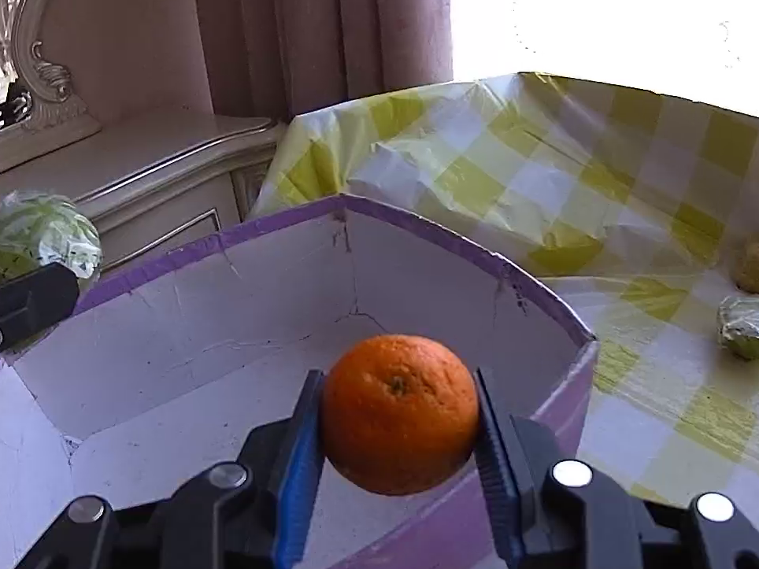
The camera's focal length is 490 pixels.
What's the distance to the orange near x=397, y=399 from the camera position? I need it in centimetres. about 9.7 cm
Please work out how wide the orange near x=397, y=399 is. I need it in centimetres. about 3.4 cm
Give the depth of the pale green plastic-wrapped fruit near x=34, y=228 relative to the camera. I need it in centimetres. about 12.9 cm
